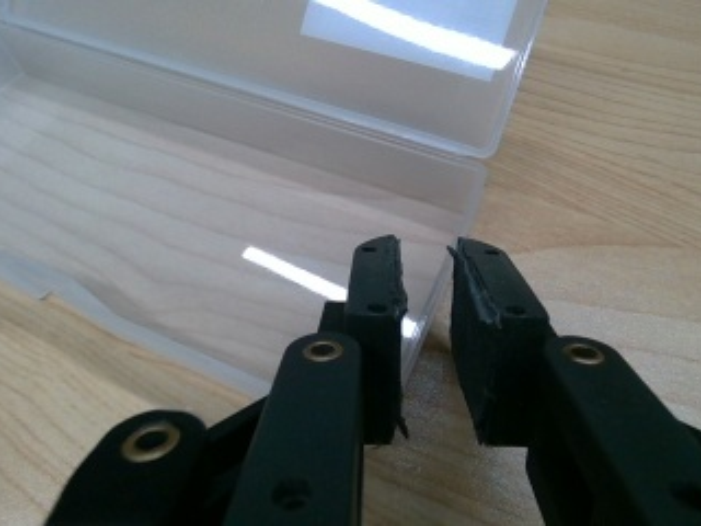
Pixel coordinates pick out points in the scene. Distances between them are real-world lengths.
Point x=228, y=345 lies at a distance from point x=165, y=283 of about 26 mm.
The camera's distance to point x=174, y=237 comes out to 136 mm.
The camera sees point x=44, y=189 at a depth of 149 mm.
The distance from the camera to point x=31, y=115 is 167 mm.
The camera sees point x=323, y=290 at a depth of 123 mm.
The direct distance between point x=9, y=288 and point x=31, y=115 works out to 69 mm.
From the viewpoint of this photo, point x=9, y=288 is 131 mm away.
